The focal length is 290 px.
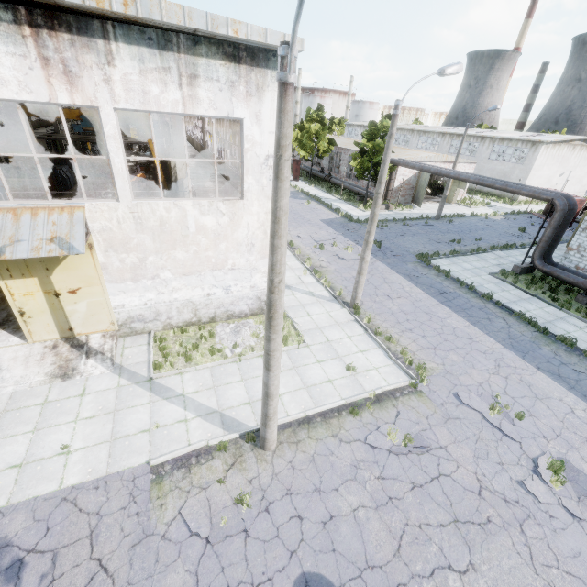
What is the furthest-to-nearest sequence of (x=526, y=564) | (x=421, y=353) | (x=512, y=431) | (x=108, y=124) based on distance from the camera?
1. (x=421, y=353)
2. (x=512, y=431)
3. (x=108, y=124)
4. (x=526, y=564)

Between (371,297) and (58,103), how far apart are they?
47.5 ft

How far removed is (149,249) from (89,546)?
8.27 m

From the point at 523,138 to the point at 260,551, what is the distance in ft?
180

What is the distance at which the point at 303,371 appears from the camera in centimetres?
1105

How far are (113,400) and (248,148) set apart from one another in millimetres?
9449

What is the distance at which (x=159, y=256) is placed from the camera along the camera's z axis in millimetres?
10844

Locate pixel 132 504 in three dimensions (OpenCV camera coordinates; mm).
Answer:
(-3824, 5022, 6973)

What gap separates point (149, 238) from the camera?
34.1ft

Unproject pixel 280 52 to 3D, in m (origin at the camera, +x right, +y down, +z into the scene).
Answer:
(-0.18, -3.21, 3.92)

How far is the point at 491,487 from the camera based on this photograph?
26.0ft

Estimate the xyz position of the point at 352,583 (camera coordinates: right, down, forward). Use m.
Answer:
(1.22, 6.00, 6.07)

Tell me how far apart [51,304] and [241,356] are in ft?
22.5

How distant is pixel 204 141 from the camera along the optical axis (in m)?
25.3

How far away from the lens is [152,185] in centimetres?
3319

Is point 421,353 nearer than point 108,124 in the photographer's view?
No

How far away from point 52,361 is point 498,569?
1401 centimetres

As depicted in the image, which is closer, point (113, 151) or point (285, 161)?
point (285, 161)

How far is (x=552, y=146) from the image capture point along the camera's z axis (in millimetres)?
40062

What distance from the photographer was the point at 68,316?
1070 centimetres

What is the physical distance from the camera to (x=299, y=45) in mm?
8688

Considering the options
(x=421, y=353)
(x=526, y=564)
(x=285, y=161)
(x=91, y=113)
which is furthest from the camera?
(x=91, y=113)
